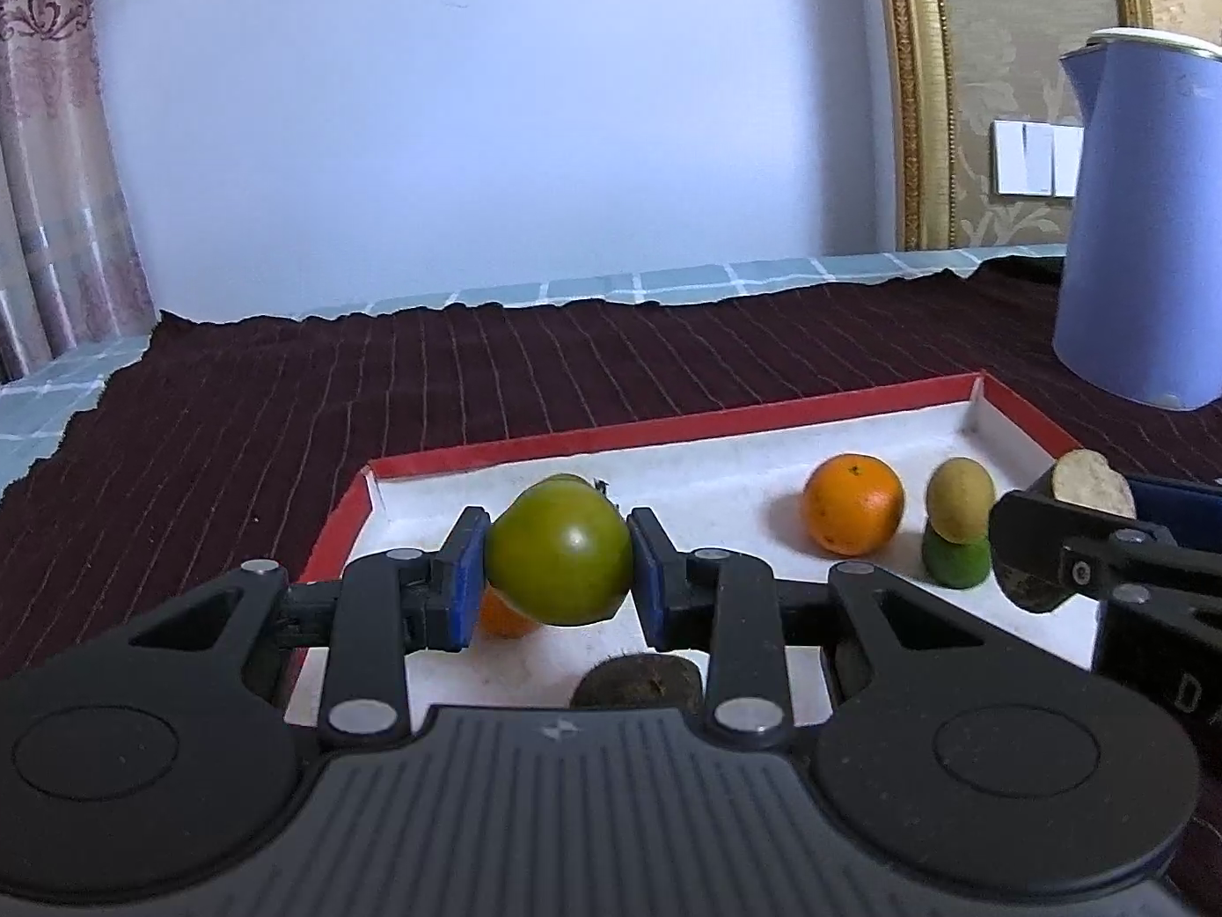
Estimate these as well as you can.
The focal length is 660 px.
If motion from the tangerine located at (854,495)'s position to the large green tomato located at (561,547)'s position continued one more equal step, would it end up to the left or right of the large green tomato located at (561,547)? Left.
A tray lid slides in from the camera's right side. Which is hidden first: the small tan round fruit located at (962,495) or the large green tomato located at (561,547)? The small tan round fruit.
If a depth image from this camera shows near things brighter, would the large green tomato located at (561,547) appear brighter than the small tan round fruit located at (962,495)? Yes.
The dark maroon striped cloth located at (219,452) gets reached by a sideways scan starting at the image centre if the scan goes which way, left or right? Left.
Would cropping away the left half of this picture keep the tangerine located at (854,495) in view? Yes.
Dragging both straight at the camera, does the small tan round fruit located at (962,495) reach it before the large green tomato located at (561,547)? No.
